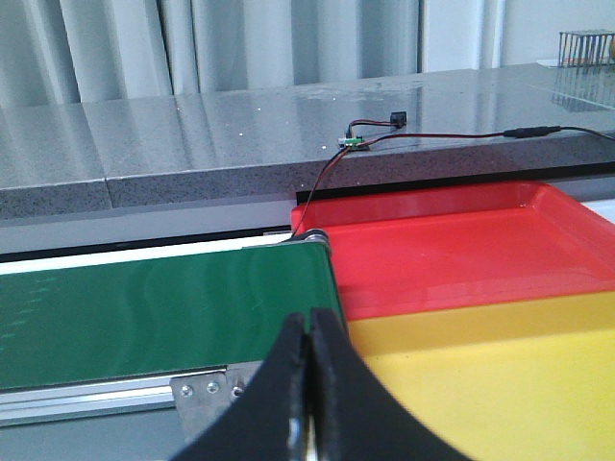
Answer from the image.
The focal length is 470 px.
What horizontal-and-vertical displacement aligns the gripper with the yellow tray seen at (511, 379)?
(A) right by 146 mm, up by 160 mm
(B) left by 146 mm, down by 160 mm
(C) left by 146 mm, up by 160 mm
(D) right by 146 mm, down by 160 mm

D

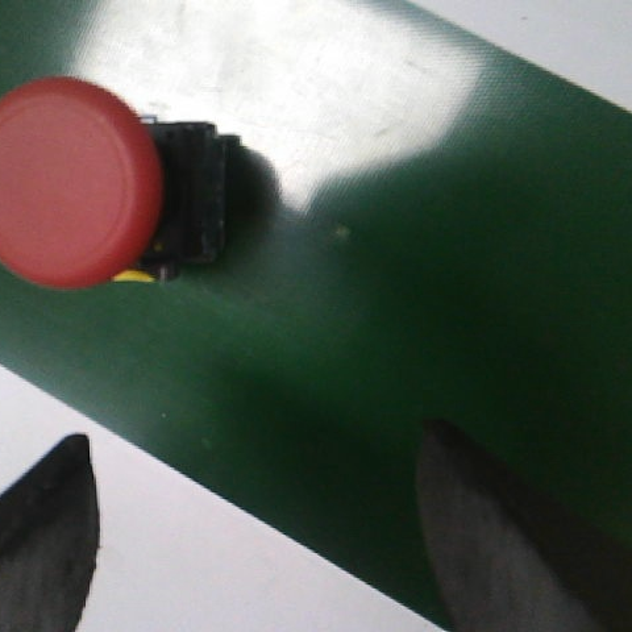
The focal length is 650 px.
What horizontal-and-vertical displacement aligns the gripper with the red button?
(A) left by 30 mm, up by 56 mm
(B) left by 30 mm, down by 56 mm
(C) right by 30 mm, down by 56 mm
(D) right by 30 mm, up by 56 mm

A

